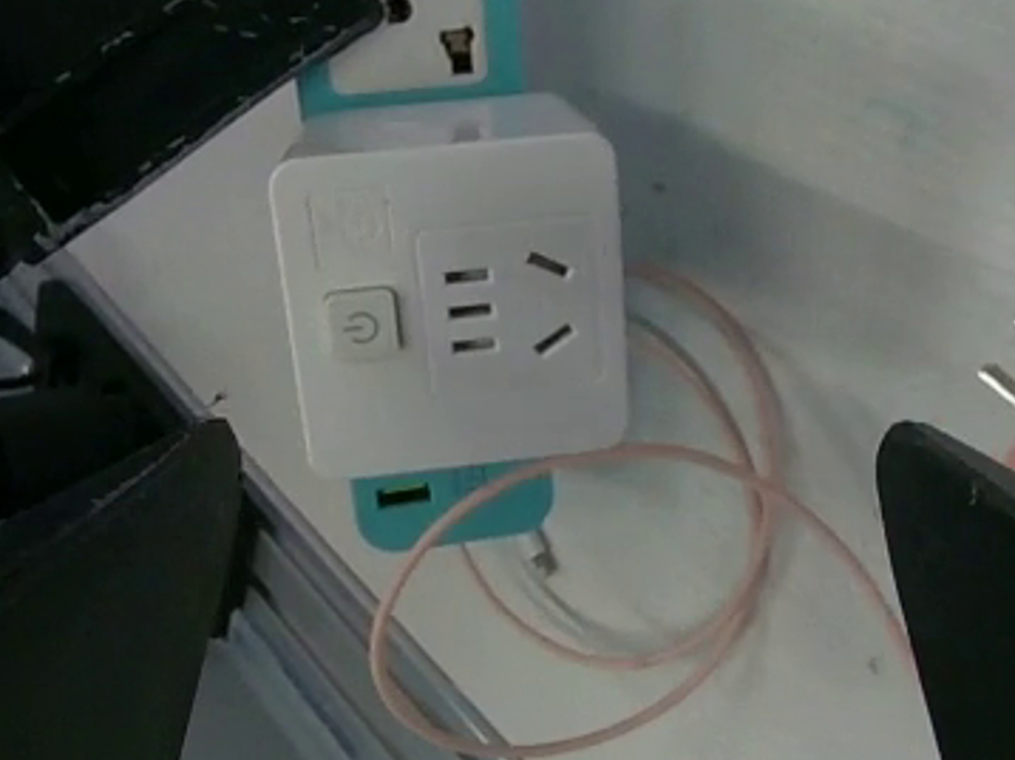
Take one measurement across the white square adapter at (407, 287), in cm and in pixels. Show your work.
Real size ≈ 5.7 cm
Edges: (288, 301), (623, 263)
Size in the image = √((623 - 288)² + (301 - 263)²) = 337 px
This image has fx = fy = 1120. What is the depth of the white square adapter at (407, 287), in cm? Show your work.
Depth = focal length × real size / size in the image = 1120 × 5.7 / 337 = 18.9 cm
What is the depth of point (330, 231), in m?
0.184
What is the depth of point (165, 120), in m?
0.220
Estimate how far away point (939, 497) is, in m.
0.126
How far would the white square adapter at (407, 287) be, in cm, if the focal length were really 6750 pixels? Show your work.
Depth = focal length × real size / size in the image = 6750 × 5.7 / 337 = 114.2 cm
